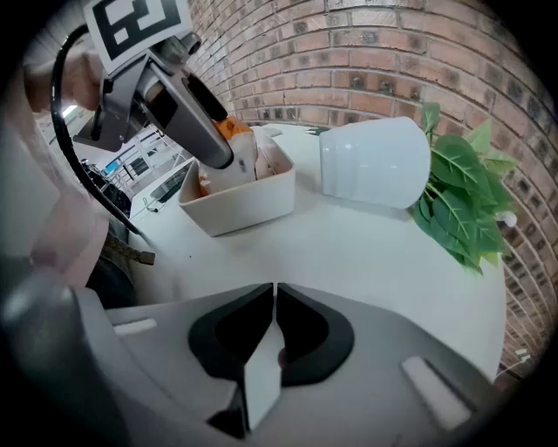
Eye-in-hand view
I'd like the distance from the camera to the box at (240, 202). [cm] Format: JSON
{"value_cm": 12.1}
how far away is the spot at (286, 204) from the camera in this shot
[cm] Format: JSON
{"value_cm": 14.1}
Judge whether the spot at (226, 228) lies more than 8 cm away from the camera. Format: JSON
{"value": true}
